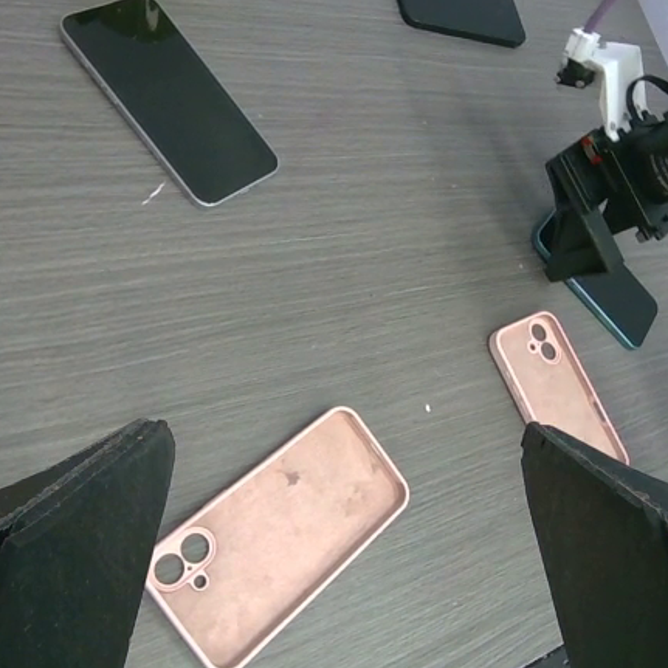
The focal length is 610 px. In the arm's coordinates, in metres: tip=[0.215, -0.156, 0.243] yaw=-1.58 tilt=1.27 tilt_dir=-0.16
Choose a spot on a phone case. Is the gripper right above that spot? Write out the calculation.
Phone case: pixel (284, 530)
Where the gripper would land: (177, 526)
Gap right in the picture: about 0.064 m
Gap up in the picture: about 0.001 m
Picture right, in the arm's axes = (cos(yaw), sin(yaw)) = (cos(-1.58), sin(-1.58)) = (-0.009, -1.000)
Picture up, in the arm's axes = (-sin(yaw), cos(yaw)) = (1.000, -0.009)
Move = gap right * picture right + gap up * picture up = 0.064 * (-0.009, -1.000) + 0.001 * (1.000, -0.009) = (0.000, -0.064) m
New position = tip + move = (0.215, -0.156) + (0.000, -0.064) = (0.215, -0.220) m
Distance to move = sqrt(0.000^2 + (-0.064)^2) = 0.064 m
Lined up (within 0.02 m)? 0.064 >= 0.02, so no
